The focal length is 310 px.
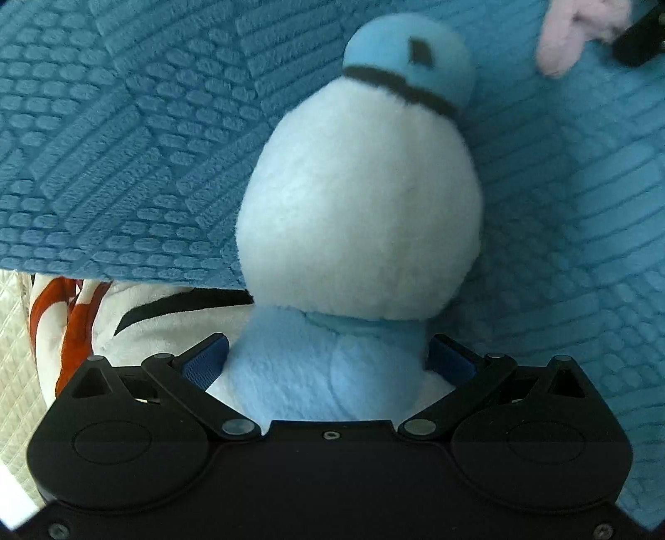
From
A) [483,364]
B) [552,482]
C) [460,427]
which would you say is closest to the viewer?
[552,482]

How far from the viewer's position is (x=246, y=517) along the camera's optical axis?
37 millimetres

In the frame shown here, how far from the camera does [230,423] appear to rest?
62 millimetres

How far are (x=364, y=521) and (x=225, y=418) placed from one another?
0.133 feet

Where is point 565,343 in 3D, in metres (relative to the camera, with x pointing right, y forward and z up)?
(0.134, 0.134, -0.043)

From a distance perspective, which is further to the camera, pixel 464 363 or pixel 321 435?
pixel 464 363

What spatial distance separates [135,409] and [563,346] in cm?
19.5

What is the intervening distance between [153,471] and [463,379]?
0.326ft

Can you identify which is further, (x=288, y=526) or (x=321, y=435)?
(x=321, y=435)

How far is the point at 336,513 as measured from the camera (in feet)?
0.128

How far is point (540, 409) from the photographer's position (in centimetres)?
5.5

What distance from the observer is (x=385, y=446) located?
54 mm

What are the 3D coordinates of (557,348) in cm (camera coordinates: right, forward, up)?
(13.0, 13.7, -4.7)

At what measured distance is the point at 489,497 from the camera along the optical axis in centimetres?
3.8

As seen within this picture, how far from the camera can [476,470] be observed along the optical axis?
0.045m

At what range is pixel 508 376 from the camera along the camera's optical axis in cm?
7.7

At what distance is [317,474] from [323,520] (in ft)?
0.035
